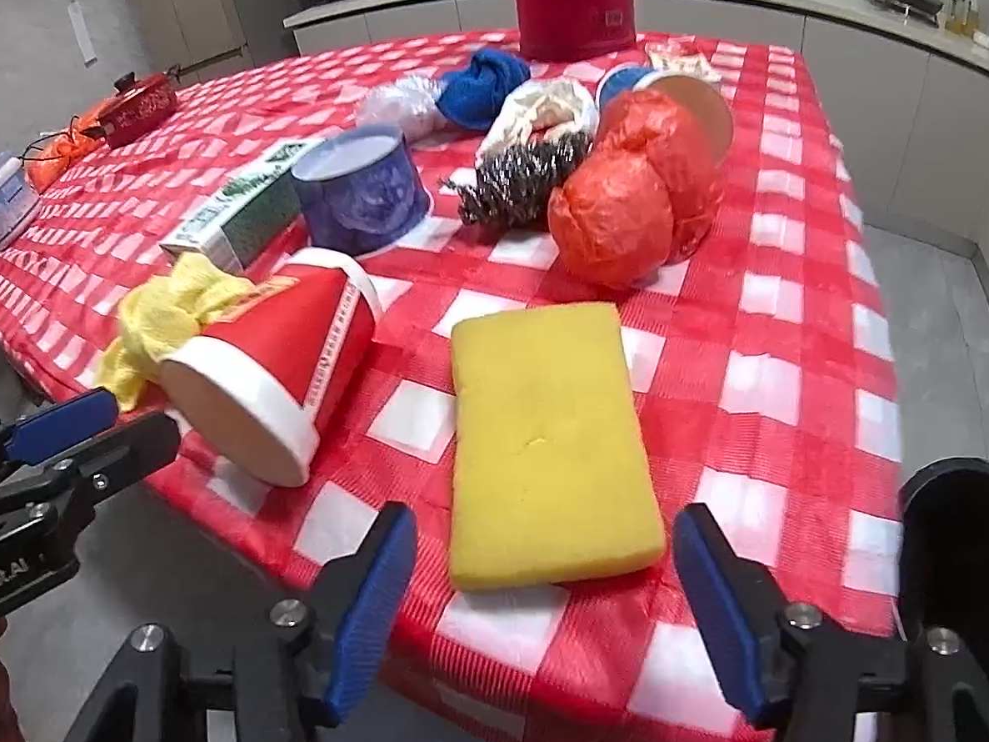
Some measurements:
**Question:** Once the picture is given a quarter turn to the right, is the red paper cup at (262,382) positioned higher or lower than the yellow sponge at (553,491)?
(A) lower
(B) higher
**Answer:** (B)

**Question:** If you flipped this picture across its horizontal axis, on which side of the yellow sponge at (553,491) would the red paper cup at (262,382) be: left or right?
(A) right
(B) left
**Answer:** (B)

